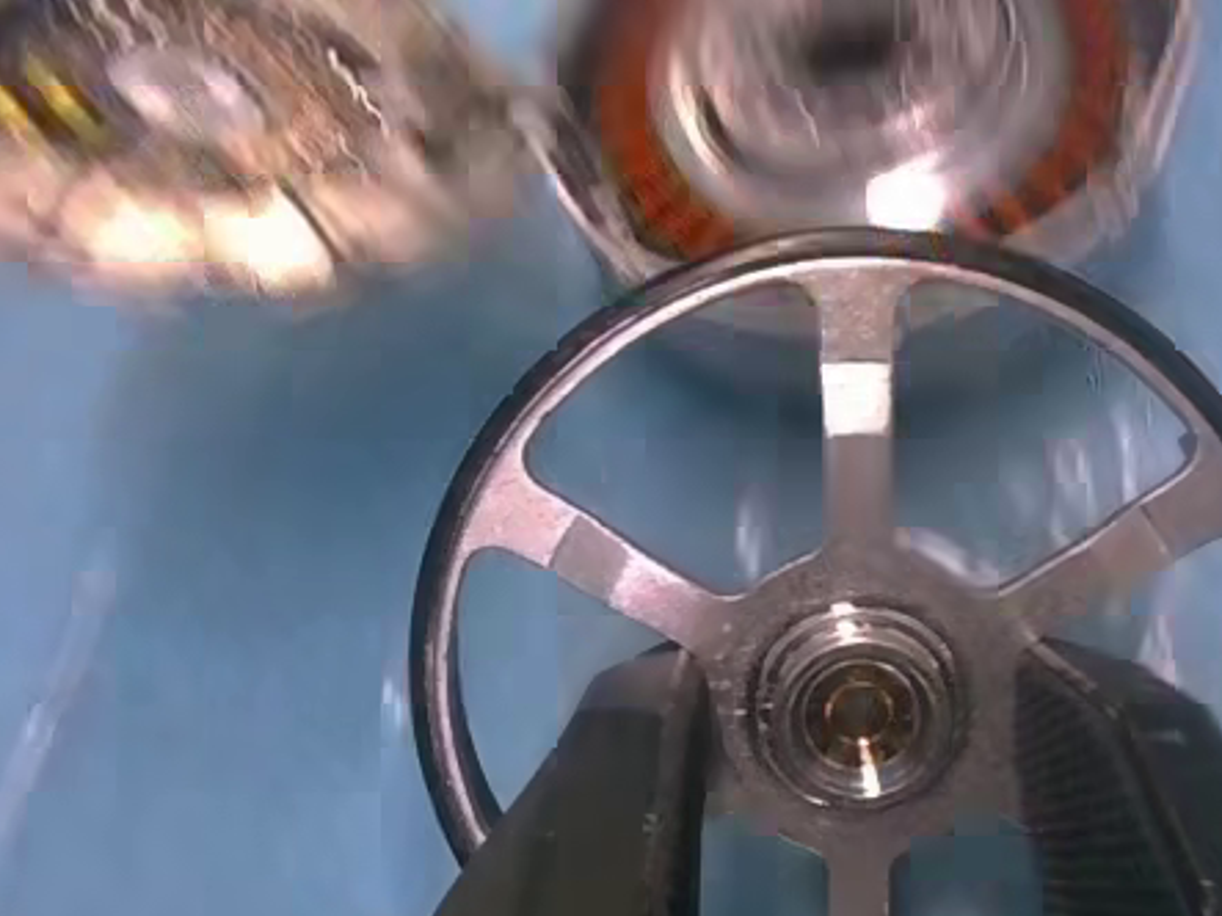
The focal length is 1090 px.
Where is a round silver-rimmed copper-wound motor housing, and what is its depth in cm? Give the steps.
Position in the image: (773, 73)
Edges: (564, 96), (1179, 96)
Size in the image = 1179 - 564 = 615 px
True size ≈ 8.4 cm
Depth = focal length · true size / size in the image = 1090 · 8.4 / 615 = 14.9 cm
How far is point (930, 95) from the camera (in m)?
0.14
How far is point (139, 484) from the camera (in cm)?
18.6
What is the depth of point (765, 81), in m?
0.15
